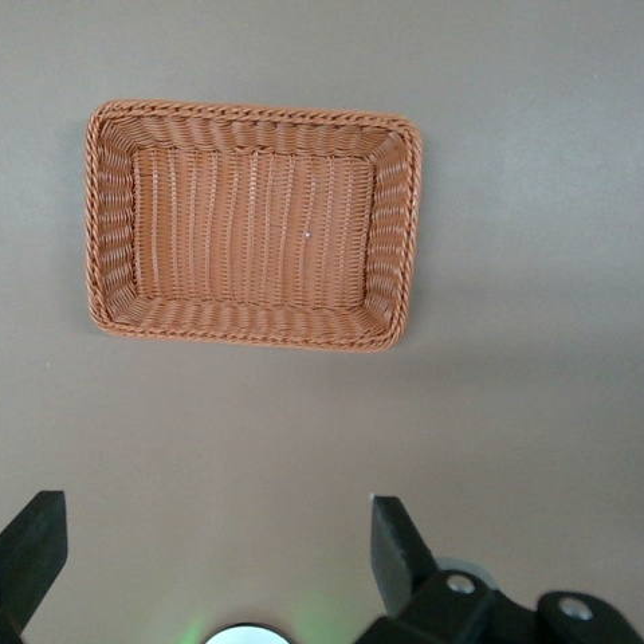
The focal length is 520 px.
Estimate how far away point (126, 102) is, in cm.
52.7
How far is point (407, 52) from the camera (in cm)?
56.2
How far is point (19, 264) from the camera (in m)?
0.620
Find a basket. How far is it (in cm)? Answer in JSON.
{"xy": [246, 224], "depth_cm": 59.9}
